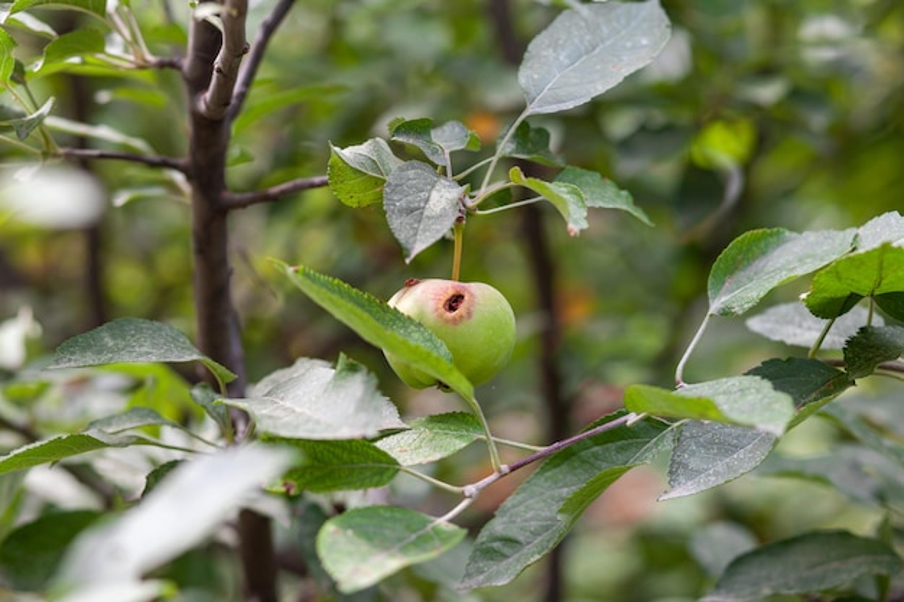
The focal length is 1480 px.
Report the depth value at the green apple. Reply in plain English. I'd say 51.4 centimetres.
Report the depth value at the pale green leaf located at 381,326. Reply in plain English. I'd say 45.3 centimetres.
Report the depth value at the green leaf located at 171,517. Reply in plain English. I'd say 37.0 centimetres.
